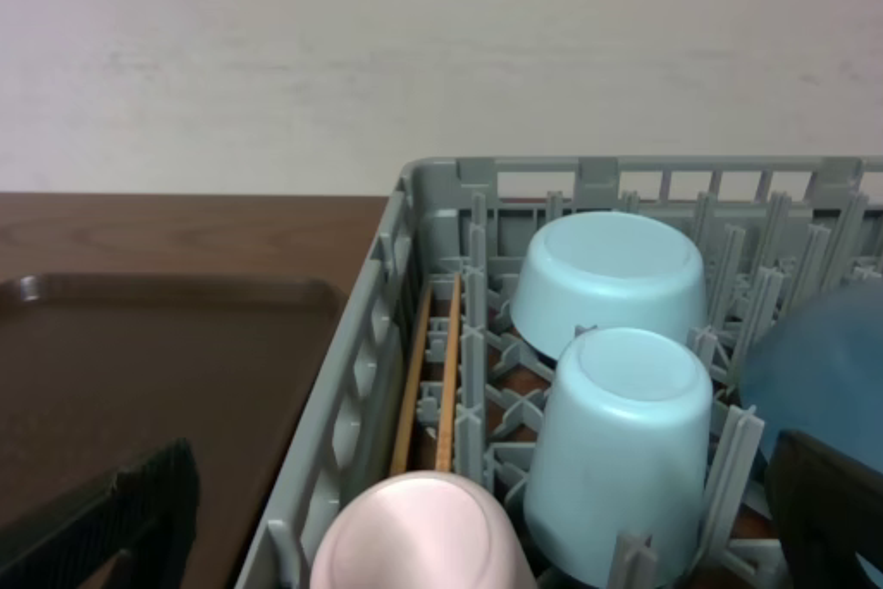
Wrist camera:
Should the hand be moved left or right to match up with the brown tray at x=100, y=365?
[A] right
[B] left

[B]

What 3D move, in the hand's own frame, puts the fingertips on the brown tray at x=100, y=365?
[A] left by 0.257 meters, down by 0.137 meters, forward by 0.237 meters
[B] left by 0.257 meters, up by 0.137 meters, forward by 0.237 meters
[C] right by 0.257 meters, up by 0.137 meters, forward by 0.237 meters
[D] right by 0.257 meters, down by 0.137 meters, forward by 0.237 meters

[A]

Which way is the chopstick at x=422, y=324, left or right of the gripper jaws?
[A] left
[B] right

[A]

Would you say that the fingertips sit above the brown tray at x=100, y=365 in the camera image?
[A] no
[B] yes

[A]

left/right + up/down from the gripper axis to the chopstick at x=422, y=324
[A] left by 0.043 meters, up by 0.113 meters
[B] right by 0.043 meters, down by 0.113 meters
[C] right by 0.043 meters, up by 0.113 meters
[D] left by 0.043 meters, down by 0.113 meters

[D]

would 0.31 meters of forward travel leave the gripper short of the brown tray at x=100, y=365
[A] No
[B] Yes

[A]

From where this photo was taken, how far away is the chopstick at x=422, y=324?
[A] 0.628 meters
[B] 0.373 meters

[B]

